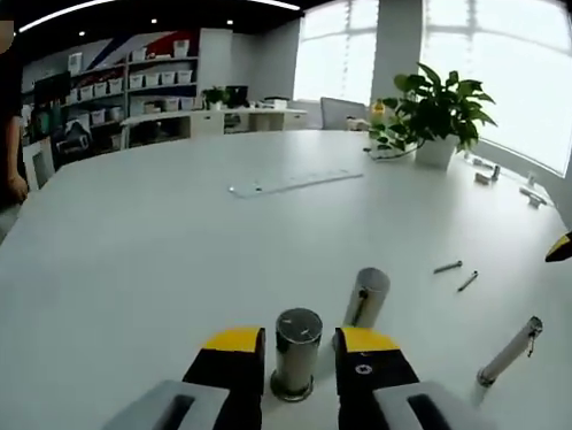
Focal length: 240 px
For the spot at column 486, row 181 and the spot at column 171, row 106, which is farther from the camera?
the spot at column 171, row 106
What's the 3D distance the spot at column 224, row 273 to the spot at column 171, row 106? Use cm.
530.6 centimeters
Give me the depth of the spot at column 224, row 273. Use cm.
21.0 centimeters
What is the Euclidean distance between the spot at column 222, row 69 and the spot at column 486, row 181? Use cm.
541.8 centimeters
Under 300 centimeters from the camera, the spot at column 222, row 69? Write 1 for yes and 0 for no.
0
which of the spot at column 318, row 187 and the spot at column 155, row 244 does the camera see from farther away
the spot at column 318, row 187
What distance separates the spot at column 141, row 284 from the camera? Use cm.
18.4 centimeters
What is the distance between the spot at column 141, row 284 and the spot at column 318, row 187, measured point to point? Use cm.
31.9 centimeters
